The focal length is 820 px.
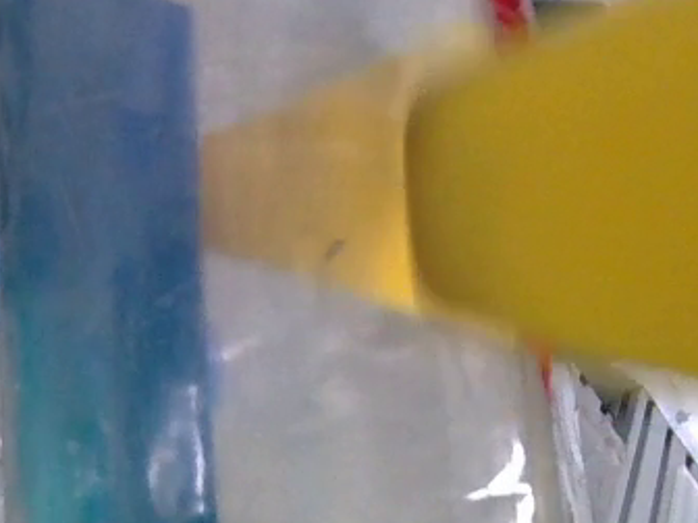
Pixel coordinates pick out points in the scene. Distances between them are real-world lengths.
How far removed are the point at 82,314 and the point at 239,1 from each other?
0.097 feet

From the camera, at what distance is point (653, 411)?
0.680 metres

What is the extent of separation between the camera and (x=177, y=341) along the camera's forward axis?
0.065 meters

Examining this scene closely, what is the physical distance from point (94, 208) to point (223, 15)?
0.019 metres

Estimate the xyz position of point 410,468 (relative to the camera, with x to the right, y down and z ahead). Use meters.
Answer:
(0.005, 0.016, 0.065)

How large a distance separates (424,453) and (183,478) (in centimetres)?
1.9

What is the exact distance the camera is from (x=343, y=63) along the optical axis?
6.8 cm

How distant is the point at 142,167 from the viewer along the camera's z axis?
0.067m

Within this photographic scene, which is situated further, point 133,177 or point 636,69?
point 133,177

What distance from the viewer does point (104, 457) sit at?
0.213ft

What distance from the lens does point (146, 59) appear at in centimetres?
6.8

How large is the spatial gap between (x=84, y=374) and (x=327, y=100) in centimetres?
3.0

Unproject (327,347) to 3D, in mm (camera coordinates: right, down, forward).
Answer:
(-2, 7, 66)

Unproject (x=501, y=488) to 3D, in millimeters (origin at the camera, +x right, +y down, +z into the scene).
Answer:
(12, 18, 66)

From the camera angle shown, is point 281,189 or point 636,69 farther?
point 281,189

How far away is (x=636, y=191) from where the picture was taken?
0.139 feet

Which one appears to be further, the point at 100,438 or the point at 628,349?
the point at 100,438

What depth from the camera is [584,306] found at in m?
0.044

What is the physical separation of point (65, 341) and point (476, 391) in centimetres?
3.5

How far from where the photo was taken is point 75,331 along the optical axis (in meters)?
0.067
